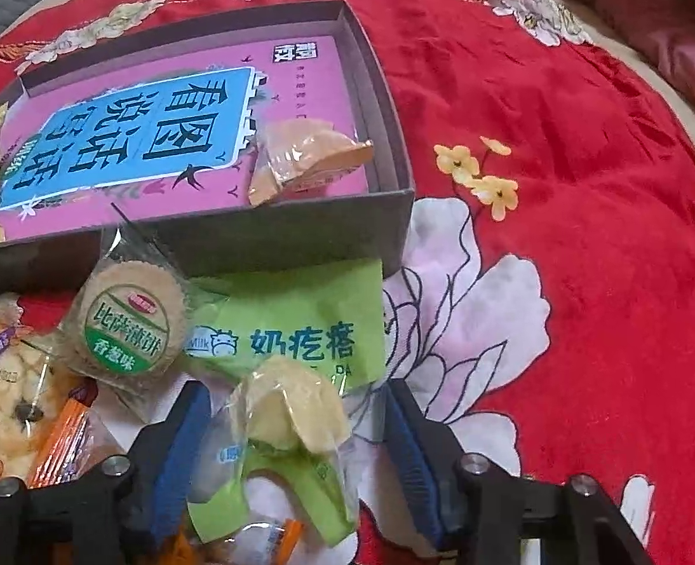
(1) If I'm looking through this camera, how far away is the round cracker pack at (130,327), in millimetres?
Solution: 95
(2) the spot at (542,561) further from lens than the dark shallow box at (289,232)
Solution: No
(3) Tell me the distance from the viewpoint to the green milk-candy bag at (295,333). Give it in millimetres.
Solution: 126
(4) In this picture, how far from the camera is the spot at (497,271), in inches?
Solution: 5.3
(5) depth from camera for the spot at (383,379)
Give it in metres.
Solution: 0.114
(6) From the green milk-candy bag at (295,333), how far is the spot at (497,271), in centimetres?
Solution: 7.5
